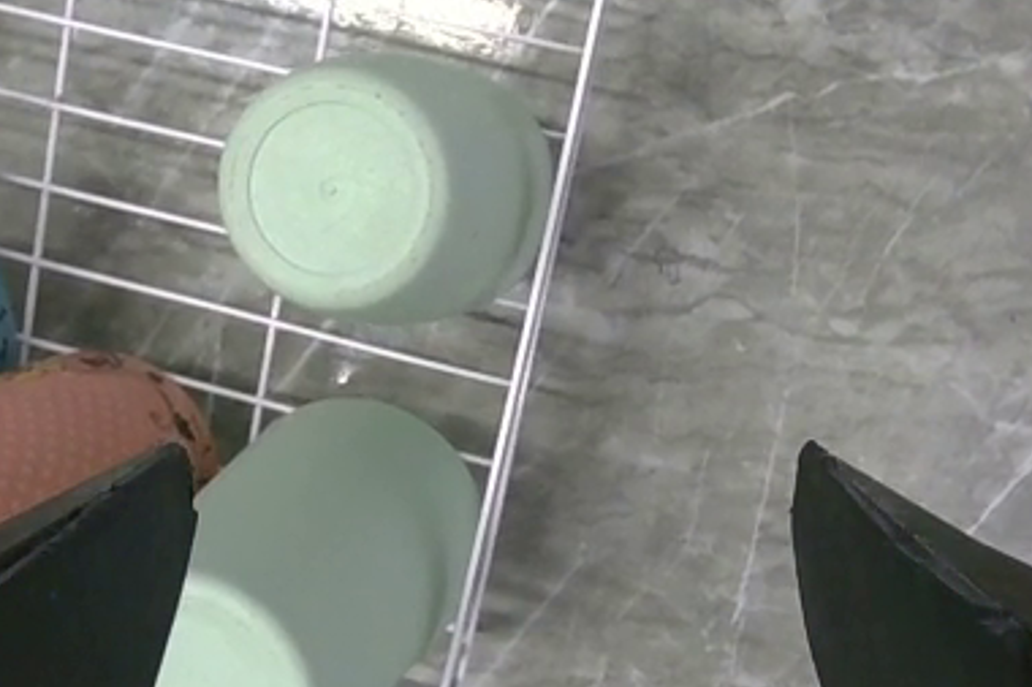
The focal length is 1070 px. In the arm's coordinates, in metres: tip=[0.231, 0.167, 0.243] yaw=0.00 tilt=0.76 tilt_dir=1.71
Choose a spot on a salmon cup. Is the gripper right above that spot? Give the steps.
Salmon cup: pixel (14, 457)
Where the gripper would land: (603, 316)
Offset right in the image ≈ -0.141 m
Offset up in the image ≈ -0.025 m
Image right, in the arm's axes = (cos(yaw), sin(yaw)) = (cos(0.00), sin(0.00)) = (1.000, 0.000)
Image up, in the arm's axes = (-sin(yaw), cos(yaw)) = (0.000, 1.000)
Move = offset right × image right + offset up × image up = -0.141 × (1.000, 0.000) + (-0.025) × (0.000, 1.000) = (-0.141, -0.025) m
New position = tip + move = (0.231, 0.167) + (-0.141, -0.025) = (0.090, 0.142) m
Distance to move = √((-0.141)² + (-0.025)²) = 0.143 m
Lined up (within 0.02 m)? 0.143 ≥ 0.02, so no
